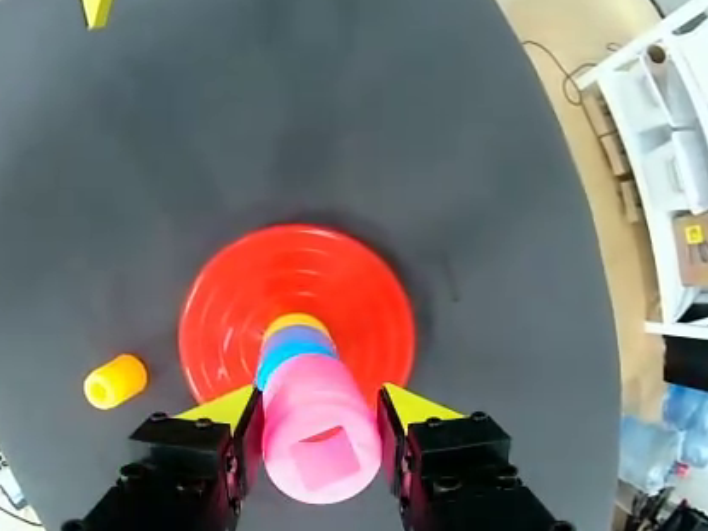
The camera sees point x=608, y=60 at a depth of 887 mm.
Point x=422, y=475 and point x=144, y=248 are 254 mm apart.
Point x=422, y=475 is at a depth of 71 mm.
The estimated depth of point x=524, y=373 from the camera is 286 mm.
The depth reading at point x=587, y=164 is 1145 mm.
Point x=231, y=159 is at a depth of 255 mm.
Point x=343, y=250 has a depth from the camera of 246 mm.
